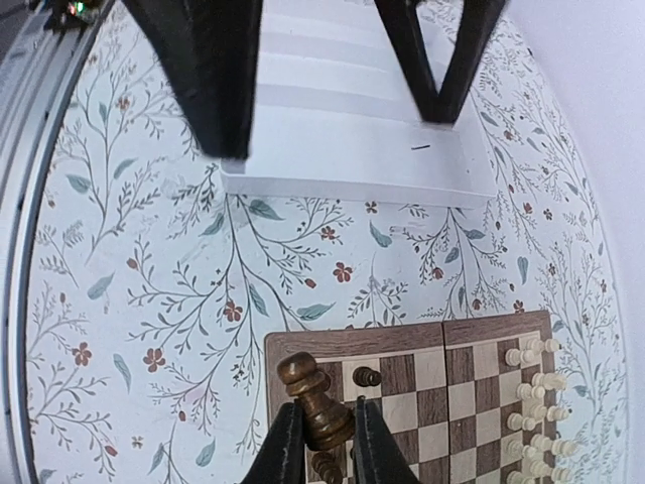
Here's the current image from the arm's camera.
* **side shift to align with the white tray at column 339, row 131:** 1.5cm to the right.
* **lateral gap from the jaws to the board at column 446, row 398:** 9.9cm to the right.
* **measured fingertip distance to the pawn at column 328, row 418:** 1.2cm.
